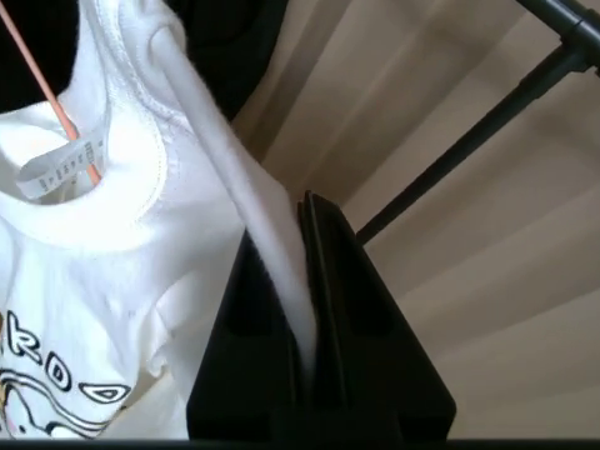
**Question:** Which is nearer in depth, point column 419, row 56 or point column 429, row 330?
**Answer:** point column 419, row 56

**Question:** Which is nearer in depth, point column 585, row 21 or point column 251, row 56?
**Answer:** point column 585, row 21

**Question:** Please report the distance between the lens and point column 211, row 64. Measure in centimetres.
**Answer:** 68.6

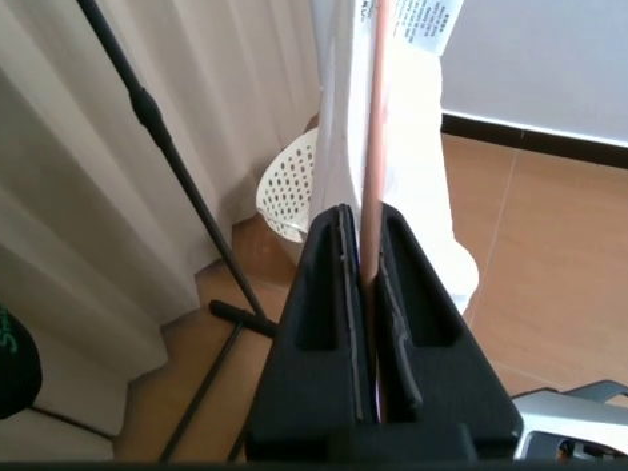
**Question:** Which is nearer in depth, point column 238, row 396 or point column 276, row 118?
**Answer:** point column 238, row 396

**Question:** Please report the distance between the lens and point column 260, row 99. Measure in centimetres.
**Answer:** 128.5

